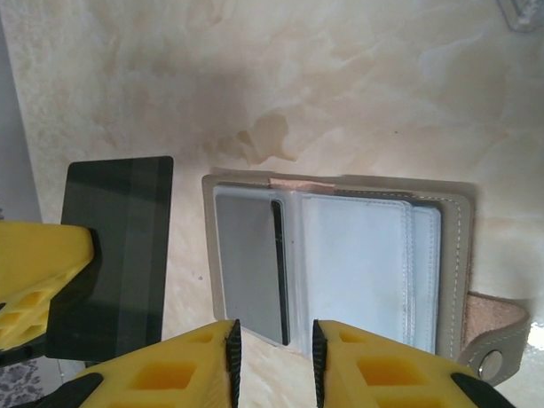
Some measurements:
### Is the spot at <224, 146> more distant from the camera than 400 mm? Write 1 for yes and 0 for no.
0

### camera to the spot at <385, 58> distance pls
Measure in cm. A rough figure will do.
around 14 cm

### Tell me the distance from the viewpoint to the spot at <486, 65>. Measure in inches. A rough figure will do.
around 5 in

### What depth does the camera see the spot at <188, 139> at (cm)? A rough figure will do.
around 25 cm

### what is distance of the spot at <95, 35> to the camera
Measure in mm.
around 314 mm

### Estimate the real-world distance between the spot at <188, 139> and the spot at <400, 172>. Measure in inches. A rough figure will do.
around 6 in

